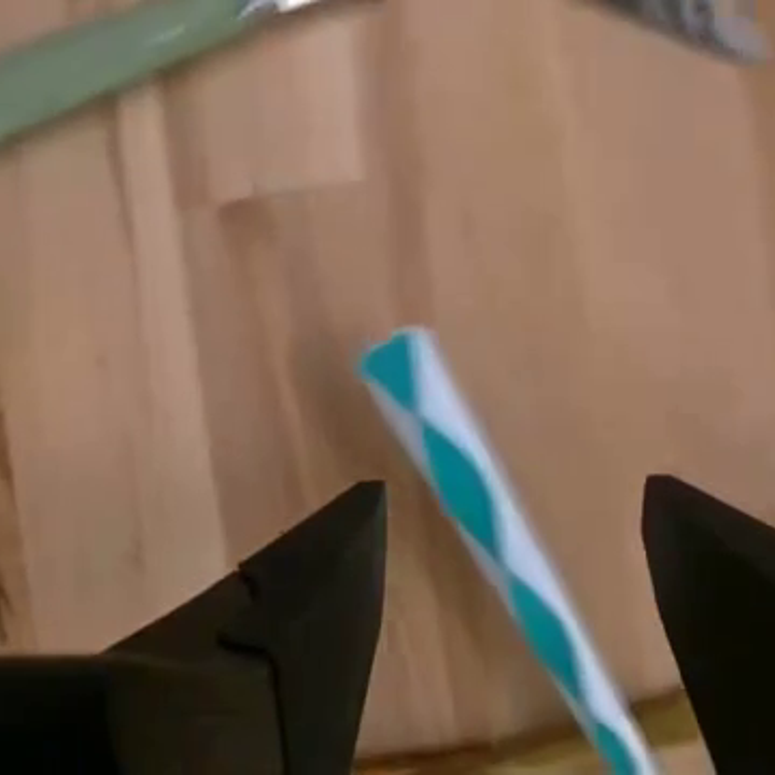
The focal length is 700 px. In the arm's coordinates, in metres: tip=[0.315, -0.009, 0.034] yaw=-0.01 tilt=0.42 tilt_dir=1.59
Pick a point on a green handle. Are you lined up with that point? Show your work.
Green handle: at (7, 91)
Spot straight below the gripper: (502, 485)
Gap right in the image ≈ -0.111 m
Gap up in the image ≈ 0.087 m
Image right, in the arm's axes = (cos(yaw), sin(yaw)) = (cos(-0.01), sin(-0.01)) = (1.000, -0.010)
Image up, in the arm's axes = (-sin(yaw), cos(yaw)) = (0.010, 1.000)
Move = gap right × image right + gap up × image up = -0.111 × (1.000, -0.010) + 0.087 × (0.010, 1.000) = (-0.110, 0.088) m
Target = tip + move = (0.315, -0.009) + (-0.110, 0.088) = (0.205, 0.079) m
Distance to move = √((-0.110)² + 0.088²) = 0.141 m
Lined up (within 0.02 m)? 0.141 ≥ 0.02, so no
